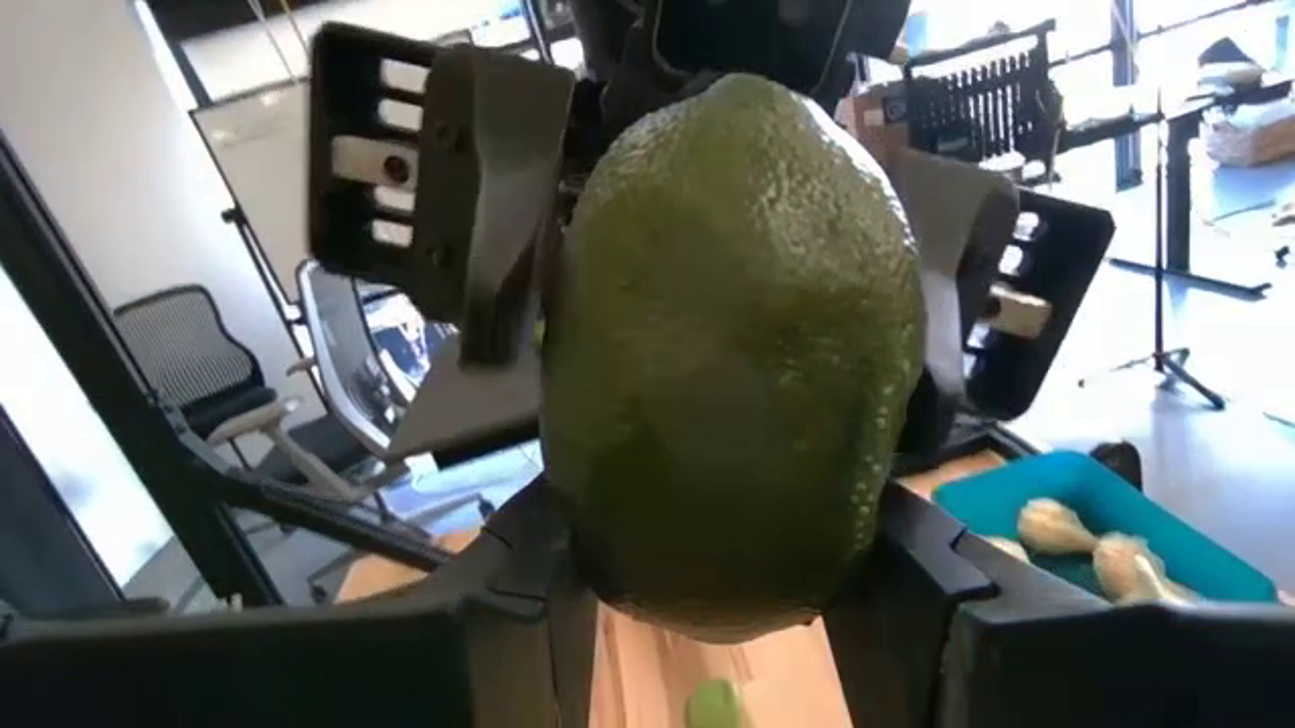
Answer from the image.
How far should the jaws open to grab the dull green oval fruit near (739, 320)?
a. 82 mm
b. 25 mm
c. 45 mm
Answer: c
How long is the dull green oval fruit near (739, 320) in reality?
a. 70 mm
b. 121 mm
Answer: a
Order the dull green oval fruit near (739, 320) and the blue basket near (1063, 476) by distance to the camera: which is closest?
a. the dull green oval fruit
b. the blue basket
Answer: a
